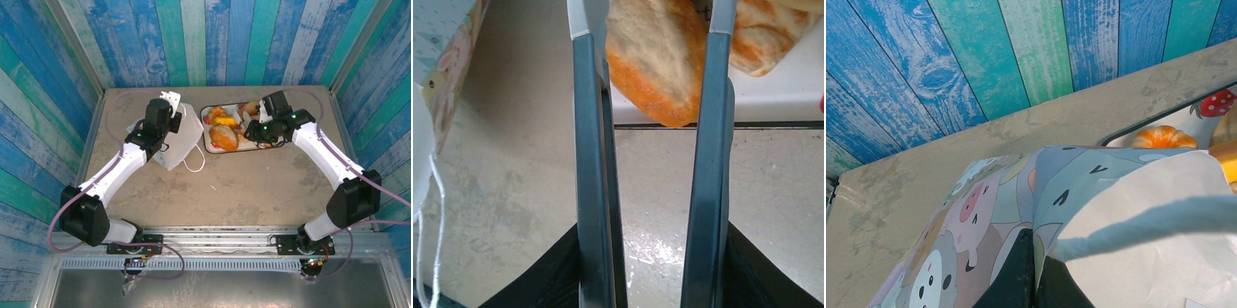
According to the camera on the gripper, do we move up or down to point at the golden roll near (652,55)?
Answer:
Up.
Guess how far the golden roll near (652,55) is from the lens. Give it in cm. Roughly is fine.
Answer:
22 cm.
